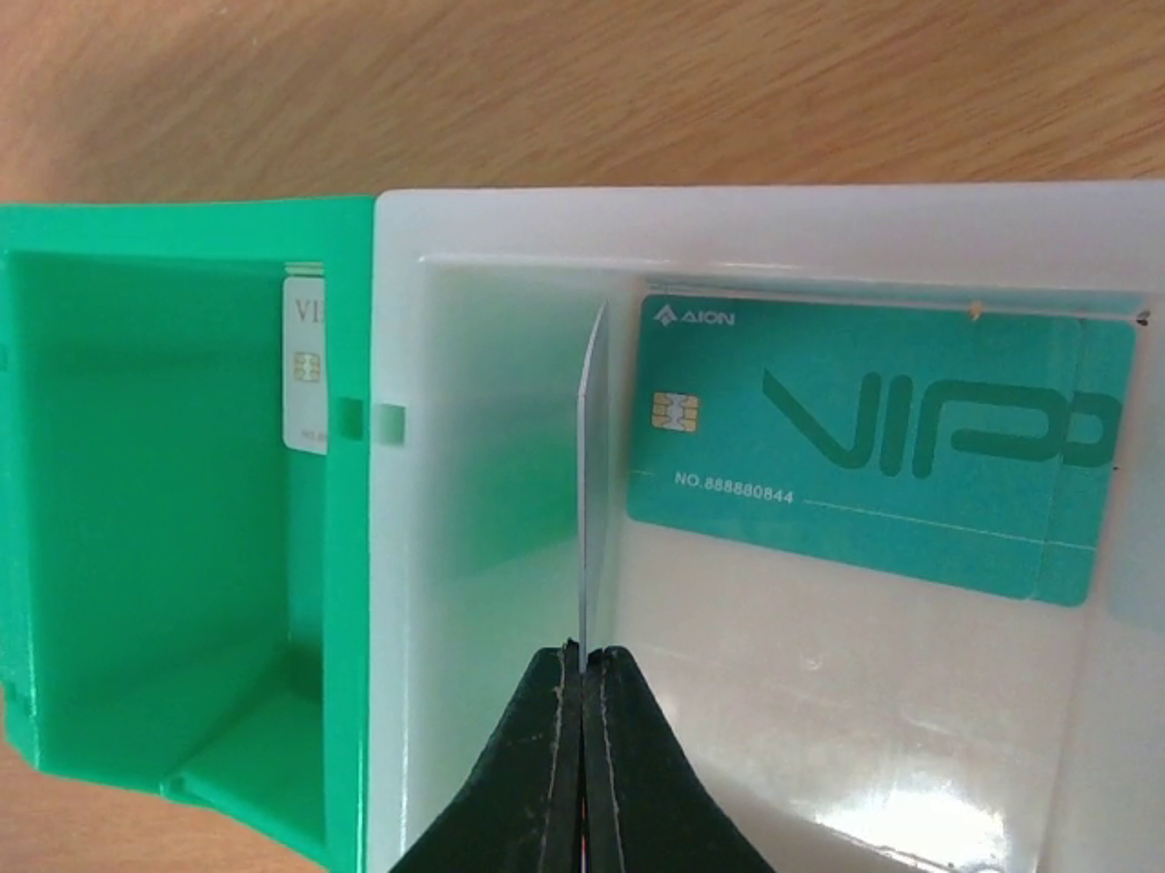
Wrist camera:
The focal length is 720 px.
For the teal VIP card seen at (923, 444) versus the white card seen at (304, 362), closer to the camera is the teal VIP card.
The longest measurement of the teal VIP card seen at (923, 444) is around 4 inches.
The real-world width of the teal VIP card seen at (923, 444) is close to 2 inches.
